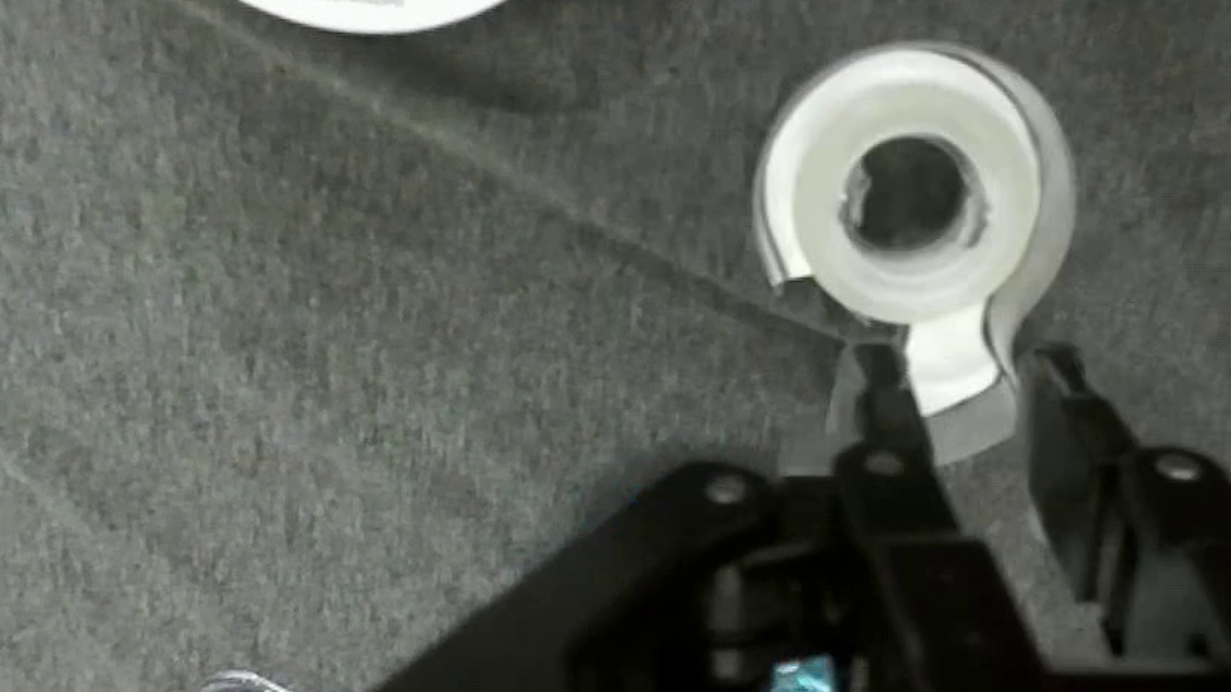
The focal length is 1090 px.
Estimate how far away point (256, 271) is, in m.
0.235
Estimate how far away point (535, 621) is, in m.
0.098
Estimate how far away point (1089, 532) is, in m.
0.140
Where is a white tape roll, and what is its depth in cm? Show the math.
Position in the image: (930, 282)
Opposite edges: (851, 314), (1056, 118)
Apparent size = sqrt((1056 - 851)**2 + (314 - 118)**2) = 284 px
Physical size ~ 5.5 cm
Depth = focal length * physical size / apparent size = 1090 * 5.5 / 284 = 21.1 cm
